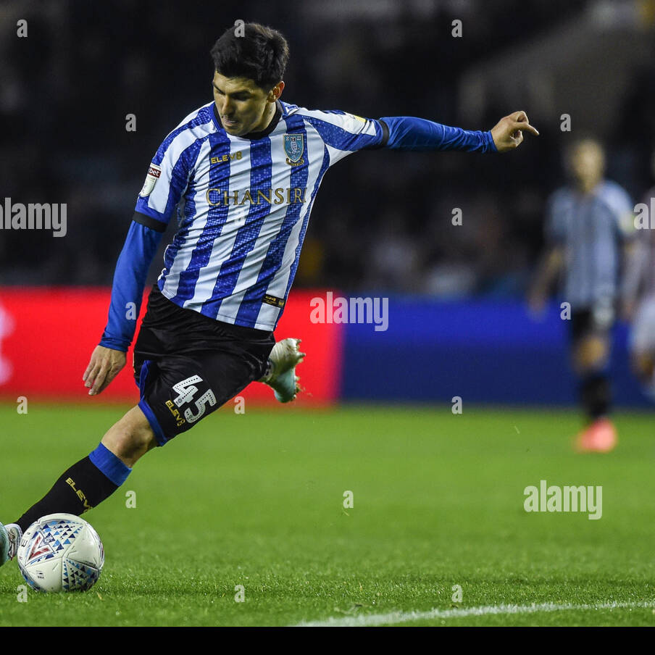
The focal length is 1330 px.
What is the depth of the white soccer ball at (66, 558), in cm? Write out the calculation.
Endpoints: (16, 556), (104, 556)
Actual span ≈ 30.9 cm
Span in the image = 104 - 16 = 88 px
Depth = focal length * actual span / span in the image = 1330 * 30.9 / 88 = 467.0 cm
